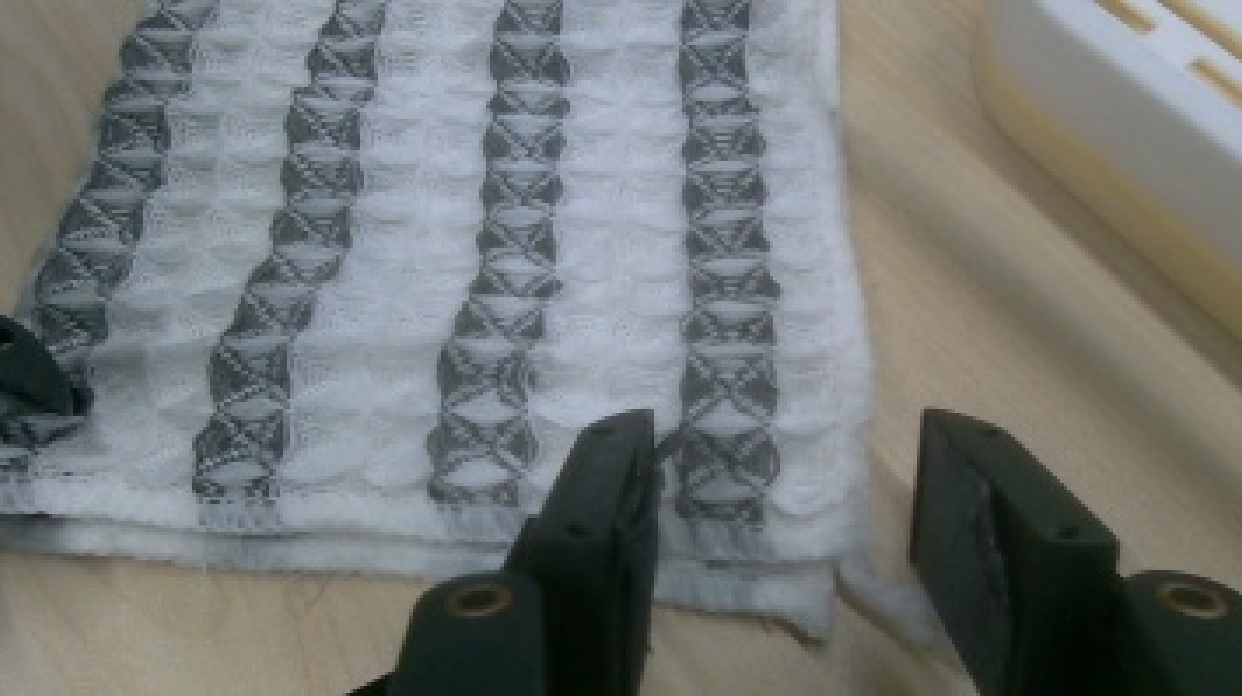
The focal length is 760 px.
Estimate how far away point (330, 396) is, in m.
0.118
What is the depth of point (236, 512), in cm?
10.9
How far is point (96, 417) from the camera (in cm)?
11.6
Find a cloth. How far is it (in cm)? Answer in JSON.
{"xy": [453, 229], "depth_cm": 12.9}
